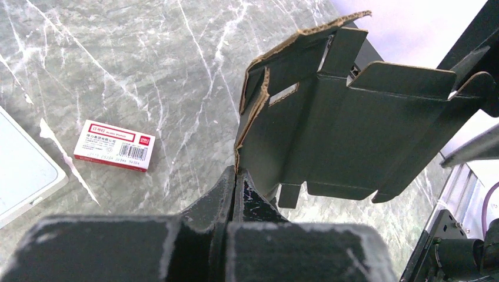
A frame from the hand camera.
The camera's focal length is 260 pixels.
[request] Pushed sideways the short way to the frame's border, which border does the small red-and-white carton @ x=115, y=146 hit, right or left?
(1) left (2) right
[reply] 1
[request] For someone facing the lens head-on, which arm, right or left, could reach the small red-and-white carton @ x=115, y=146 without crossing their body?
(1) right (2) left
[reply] 1
